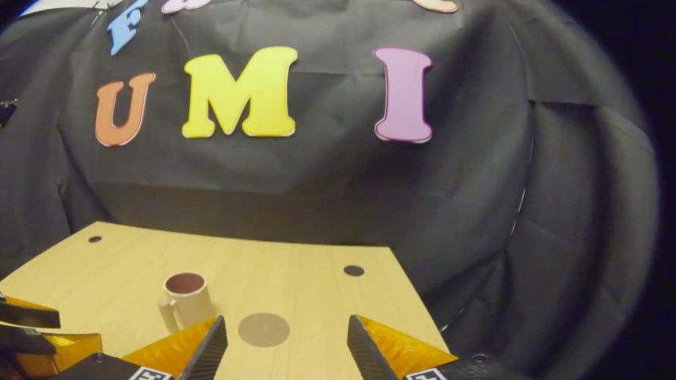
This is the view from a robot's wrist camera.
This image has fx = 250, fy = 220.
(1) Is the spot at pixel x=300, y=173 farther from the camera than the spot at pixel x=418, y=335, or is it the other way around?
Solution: the spot at pixel x=300, y=173
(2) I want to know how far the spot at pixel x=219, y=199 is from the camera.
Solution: 68.7 centimeters
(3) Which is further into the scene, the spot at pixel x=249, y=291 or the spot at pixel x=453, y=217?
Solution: the spot at pixel x=453, y=217
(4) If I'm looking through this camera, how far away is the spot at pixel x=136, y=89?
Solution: 58.0 centimeters
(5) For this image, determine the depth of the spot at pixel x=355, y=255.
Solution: 70.7 centimeters
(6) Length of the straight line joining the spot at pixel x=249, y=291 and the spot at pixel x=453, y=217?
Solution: 62.0 centimeters
